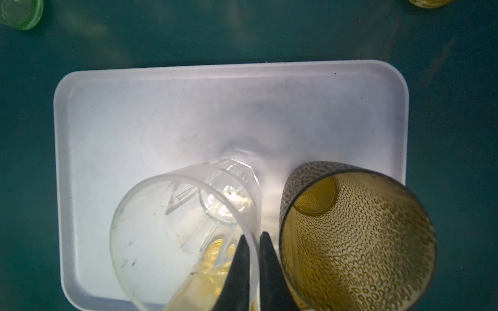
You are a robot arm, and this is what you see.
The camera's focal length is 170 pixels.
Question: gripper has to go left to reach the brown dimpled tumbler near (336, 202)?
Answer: no

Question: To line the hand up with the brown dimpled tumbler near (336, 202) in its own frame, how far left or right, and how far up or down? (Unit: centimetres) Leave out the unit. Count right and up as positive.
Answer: 8.8, -3.8

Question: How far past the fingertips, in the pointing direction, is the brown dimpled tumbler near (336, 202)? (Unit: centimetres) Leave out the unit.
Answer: 7.4

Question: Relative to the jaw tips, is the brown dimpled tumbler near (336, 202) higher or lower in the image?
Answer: higher

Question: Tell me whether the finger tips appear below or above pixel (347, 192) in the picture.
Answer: below

